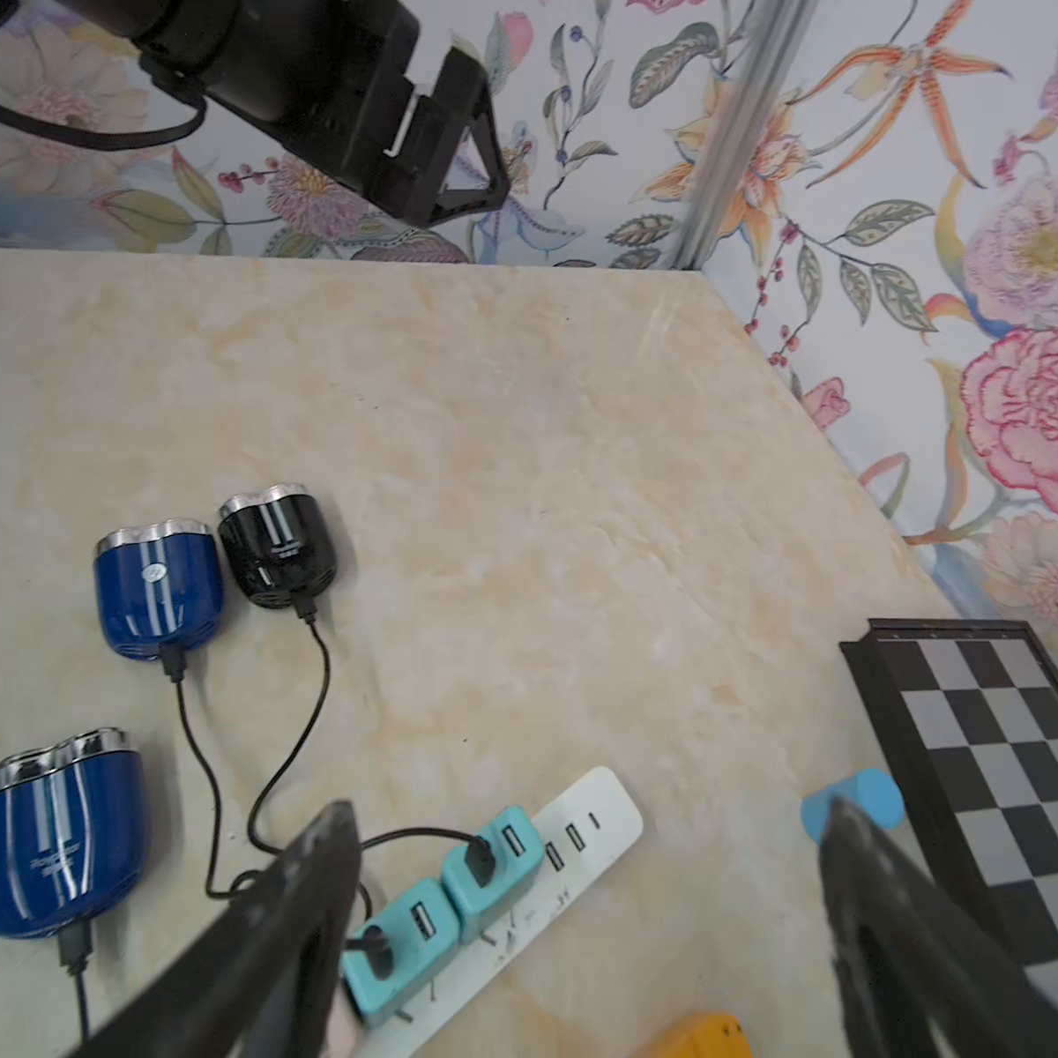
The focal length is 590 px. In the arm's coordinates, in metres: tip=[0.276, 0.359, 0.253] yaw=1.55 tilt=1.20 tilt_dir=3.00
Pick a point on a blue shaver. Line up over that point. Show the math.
Blue shaver: pixel (60, 835)
Going straight down, the gripper lands at: (441, 975)
Gap right in the picture ≈ -0.162 m
Gap up in the picture ≈ 0.040 m
Picture right, in the arm's axes = (cos(yaw), sin(yaw)) = (cos(1.55), sin(1.55)) = (0.021, 1.000)
Picture up, in the arm's axes = (-sin(yaw), cos(yaw)) = (-1.000, 0.021)
Move = gap right * picture right + gap up * picture up = -0.162 * (0.021, 1.000) + 0.040 * (-1.000, 0.021) = (-0.043, -0.161) m
New position = tip + move = (0.276, 0.359) + (-0.043, -0.161) = (0.233, 0.198) m
Length of the move = sqrt((-0.043)^2 + (-0.161)^2) = 0.167 m
Lined up to begin with (within 0.02 m)? 0.167 >= 0.02, so no
